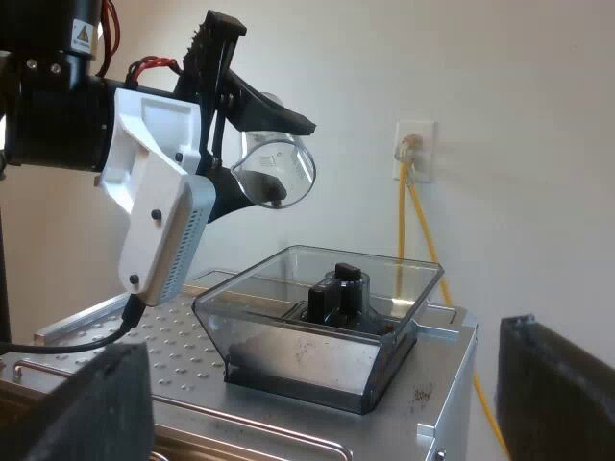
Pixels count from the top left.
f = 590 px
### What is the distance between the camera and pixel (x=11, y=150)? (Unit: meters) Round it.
0.34 m

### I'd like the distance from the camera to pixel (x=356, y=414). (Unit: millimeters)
346 mm

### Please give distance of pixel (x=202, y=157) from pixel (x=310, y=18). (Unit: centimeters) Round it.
96 cm

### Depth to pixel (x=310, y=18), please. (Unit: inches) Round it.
48 in

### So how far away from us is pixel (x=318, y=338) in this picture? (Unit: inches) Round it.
13 in

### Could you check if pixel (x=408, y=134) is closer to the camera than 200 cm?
yes

